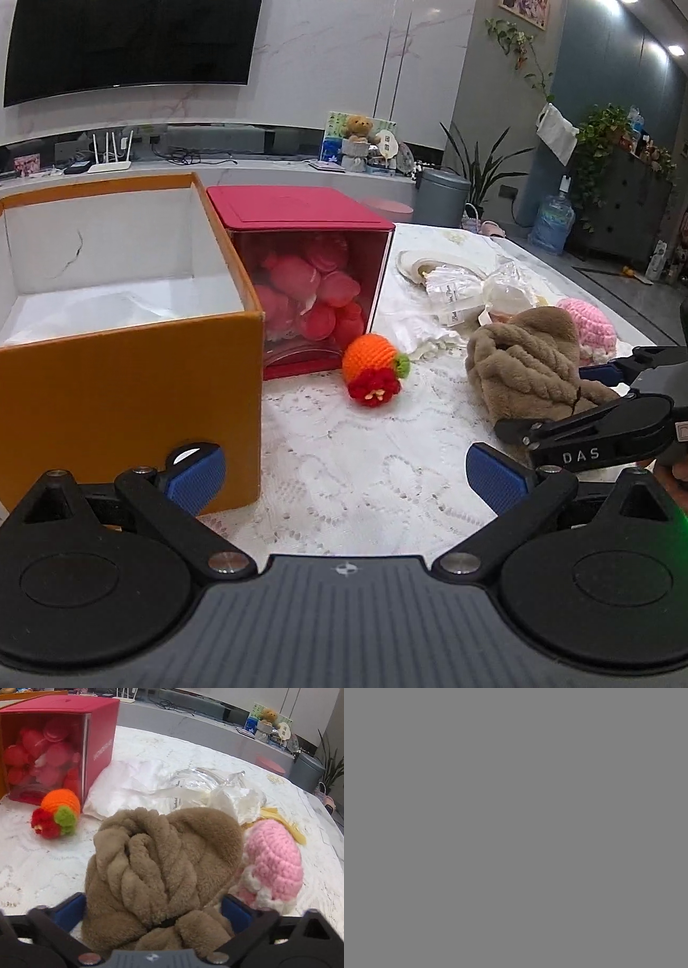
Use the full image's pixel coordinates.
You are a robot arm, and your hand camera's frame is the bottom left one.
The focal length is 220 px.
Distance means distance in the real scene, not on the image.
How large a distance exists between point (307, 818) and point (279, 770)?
3.496 ft

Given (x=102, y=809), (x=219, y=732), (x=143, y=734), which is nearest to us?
(x=102, y=809)

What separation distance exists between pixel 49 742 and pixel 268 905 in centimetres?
24.0

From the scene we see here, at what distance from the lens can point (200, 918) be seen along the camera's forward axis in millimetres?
96

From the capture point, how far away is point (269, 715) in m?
1.495

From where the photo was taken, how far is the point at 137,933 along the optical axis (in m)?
0.097

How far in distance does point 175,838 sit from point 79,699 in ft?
0.713

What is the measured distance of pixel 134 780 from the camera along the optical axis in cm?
26.3

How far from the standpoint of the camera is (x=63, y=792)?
0.190 meters

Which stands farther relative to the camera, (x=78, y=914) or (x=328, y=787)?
(x=328, y=787)

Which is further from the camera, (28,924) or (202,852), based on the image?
(202,852)

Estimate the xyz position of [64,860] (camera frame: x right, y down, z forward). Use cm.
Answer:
(-9.6, 2.8, 17.6)

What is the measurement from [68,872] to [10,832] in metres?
0.088

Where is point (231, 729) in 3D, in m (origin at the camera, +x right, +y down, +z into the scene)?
(0.467, -0.760, 1.518)

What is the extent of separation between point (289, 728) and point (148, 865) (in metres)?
1.964

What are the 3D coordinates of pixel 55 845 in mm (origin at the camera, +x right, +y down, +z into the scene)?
(-111, 15, 186)

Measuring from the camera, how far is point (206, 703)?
161.3 centimetres

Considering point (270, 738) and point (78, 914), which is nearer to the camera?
point (78, 914)

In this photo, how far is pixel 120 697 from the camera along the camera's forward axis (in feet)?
5.199

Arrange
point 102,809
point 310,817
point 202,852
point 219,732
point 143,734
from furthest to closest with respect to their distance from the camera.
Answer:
point 219,732 > point 143,734 > point 310,817 > point 102,809 > point 202,852

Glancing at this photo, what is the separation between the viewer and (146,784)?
260mm

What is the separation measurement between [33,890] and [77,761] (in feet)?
0.432

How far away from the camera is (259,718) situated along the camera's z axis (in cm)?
155.3
